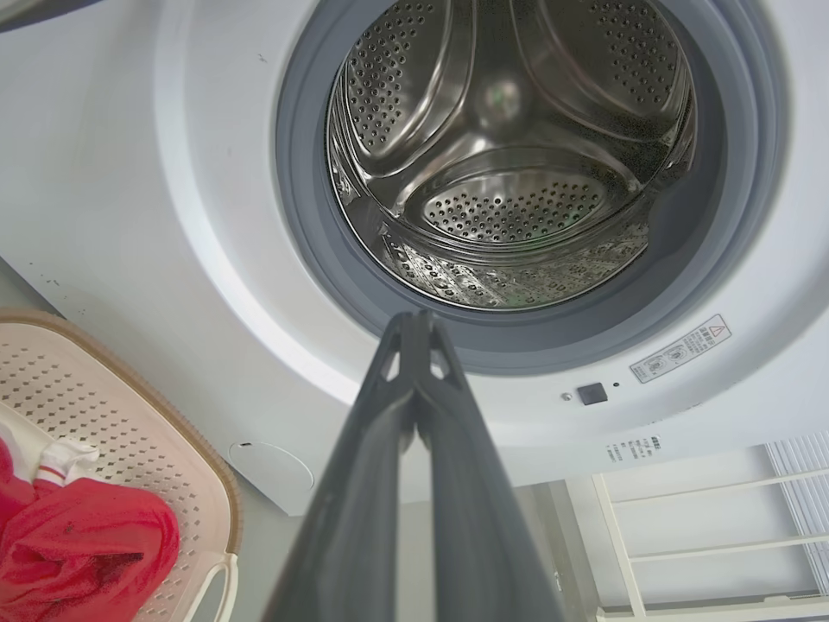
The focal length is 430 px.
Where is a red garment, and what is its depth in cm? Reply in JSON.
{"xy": [91, 545], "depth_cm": 32.2}
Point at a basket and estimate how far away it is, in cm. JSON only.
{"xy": [9, 361], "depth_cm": 35.0}
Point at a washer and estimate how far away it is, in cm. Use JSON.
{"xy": [160, 199], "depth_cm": 33.5}
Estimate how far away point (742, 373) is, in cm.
34.0
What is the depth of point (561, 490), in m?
1.78
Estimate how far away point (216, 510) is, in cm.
41.6
